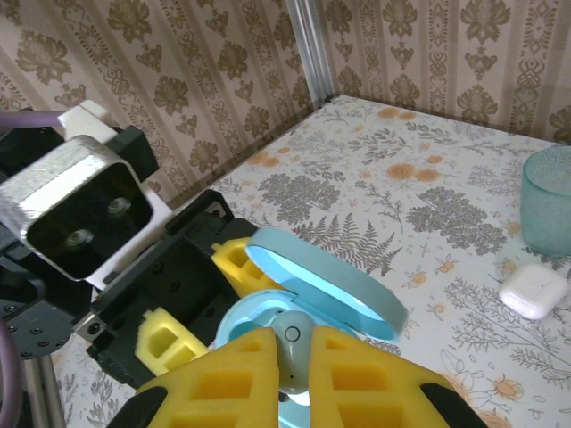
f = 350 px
Input: What is the distance between the camera and the small white case near (533, 292) in cm?
Output: Approximately 33.0 cm.
Input: Tell me the distance between the camera and the spot at (176, 57). Use cm.
Output: Roughly 61.3 cm from the viewpoint.
Input: Which of these is closer to the viewer: the spot at (170, 111) or the spot at (151, 275)?
Output: The spot at (151, 275), it seems.
Input: Between the spot at (72, 144) and the spot at (225, 45), what's closest to the camera?
Output: The spot at (72, 144) is closer to the camera.
Input: What's the depth of the spot at (71, 176) in this frame in cm?
Output: Maybe 11.6 cm.
Input: At what distance from the camera does the spot at (300, 45) appear in cm?
Output: It's about 75.2 cm away.
Input: how far is it the spot at (72, 144) to the spot at (225, 45)
Use cm.
Output: Around 61.3 cm, point to point.
